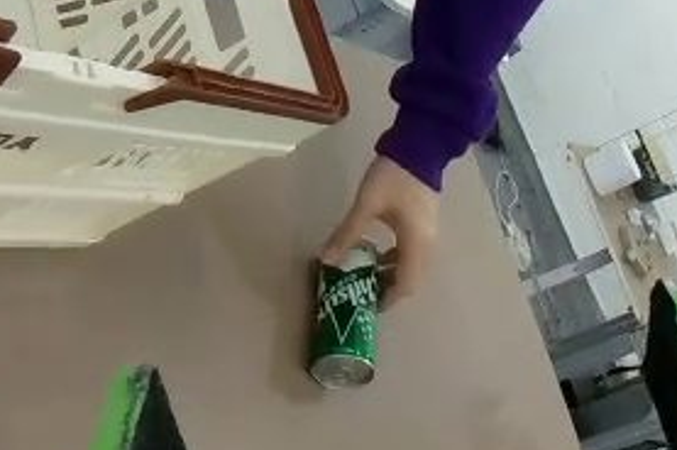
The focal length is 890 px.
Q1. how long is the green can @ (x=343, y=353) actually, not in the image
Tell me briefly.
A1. I'd guess 4.5 inches.

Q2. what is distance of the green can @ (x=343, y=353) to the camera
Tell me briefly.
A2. About 26.4 inches.

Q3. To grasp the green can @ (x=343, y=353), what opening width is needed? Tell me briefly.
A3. 1.9 inches wide.

